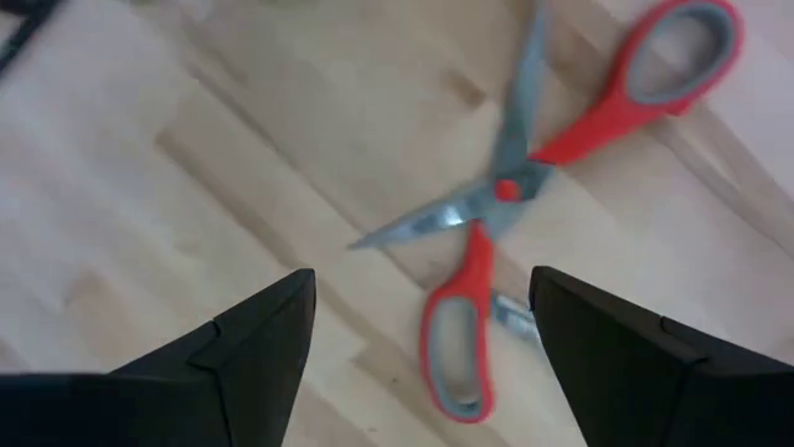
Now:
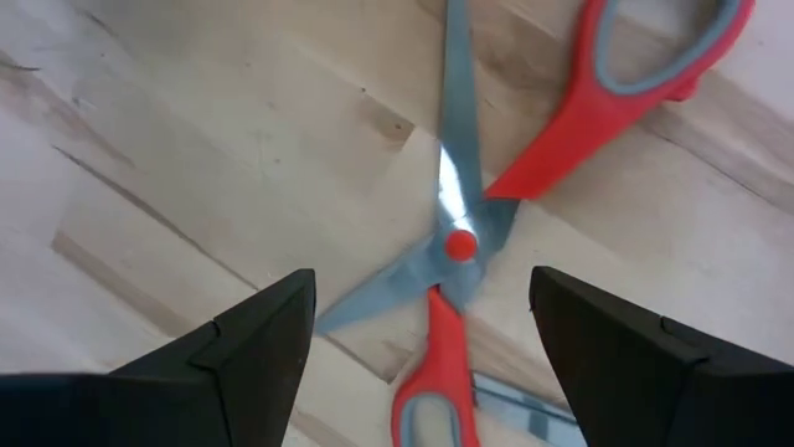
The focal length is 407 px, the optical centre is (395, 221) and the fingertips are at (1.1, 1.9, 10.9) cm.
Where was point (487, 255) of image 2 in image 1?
[523, 202]
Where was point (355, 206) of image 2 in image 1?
[428, 150]
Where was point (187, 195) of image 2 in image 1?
[290, 118]
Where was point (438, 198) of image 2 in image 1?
[494, 154]
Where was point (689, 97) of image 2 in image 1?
[682, 115]
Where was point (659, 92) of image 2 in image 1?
[663, 107]
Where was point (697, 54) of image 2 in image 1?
[695, 85]
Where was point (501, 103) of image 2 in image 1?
[557, 94]
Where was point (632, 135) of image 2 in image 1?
[639, 134]
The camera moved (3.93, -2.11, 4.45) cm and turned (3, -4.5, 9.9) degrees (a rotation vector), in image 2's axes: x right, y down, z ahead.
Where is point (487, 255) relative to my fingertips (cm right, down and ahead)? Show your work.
Same point in image 1: (523, 202)
Lens distortion: small
With the camera's turn undone = (523, 202) rotated by (-3, 4.5, -9.9) degrees = (555, 198)
Disparity in x = 555 - 487 = 68 px
Pixels from centre = 555 - 395 = 160 px
Depth = (focal length * move right - pixels from centre * move ahead) / disparity = (407 * 3.93 - 160 * 4.45) / 68 = (1599.51 - 712) / 68 = 887.51 / 68 = 13.1 cm
Right of the camera = (x - centre x) * depth / focal length = (487 - 395) * 13.1 / 407 = 3.0 cm
Down from the camera = (y - centre y) * depth / focal length = (255 - 221) * 13.1 / 407 = 1.1 cm
Offset = (right, down, depth) - fingertips = (3.0, 1.1, 13.1) - (1.1, 1.9, 10.9) = (1.9, -0.8, 2.2) cm
Is that point where the fingertips would close? no
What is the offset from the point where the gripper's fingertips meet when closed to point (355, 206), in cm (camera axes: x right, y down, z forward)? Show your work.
Same point in image 1: (428, 150)
Lens distortion: small
With the camera's turn undone = (428, 150) rotated by (-3, 4.5, -9.9) degrees = (449, 164)
Disparity in x = 449 - 355 = 94 px
Pixels from centre = 449 - 395 = 54 px
Depth = (focal length * move right - pixels from centre * move ahead) / disparity = (407 * 3.93 - 54 * 4.45) / 94 = (1599.51 - 240.3) / 94 = 1359.21 / 94 = 14.5 cm
Right of the camera = (x - centre x) * depth / focal length = (355 - 395) * 14.5 / 407 = -1.4 cm
Down from the camera = (y - centre y) * depth / focal length = (206 - 221) * 14.5 / 407 = -0.5 cm
Offset = (right, down, depth) - fingertips = (-1.4, -0.5, 14.5) - (1.1, 1.9, 10.9) = (-2.5, -2.4, 3.6) cm
Is that point where the fingertips would close? no
